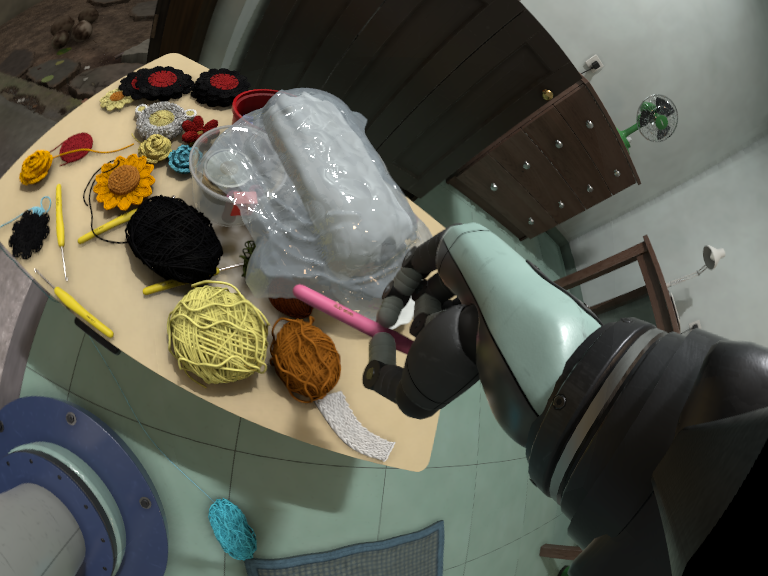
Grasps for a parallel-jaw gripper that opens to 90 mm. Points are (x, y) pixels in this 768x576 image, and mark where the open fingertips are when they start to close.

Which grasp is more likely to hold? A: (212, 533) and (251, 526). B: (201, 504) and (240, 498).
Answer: A

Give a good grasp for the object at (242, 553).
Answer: [[212, 535], [251, 526]]

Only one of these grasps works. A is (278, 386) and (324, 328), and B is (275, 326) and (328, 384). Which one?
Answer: A

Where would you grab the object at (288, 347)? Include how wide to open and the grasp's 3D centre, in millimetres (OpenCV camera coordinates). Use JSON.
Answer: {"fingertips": [[268, 348], [341, 378]], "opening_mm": 90, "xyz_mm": [-85, 83, 306]}

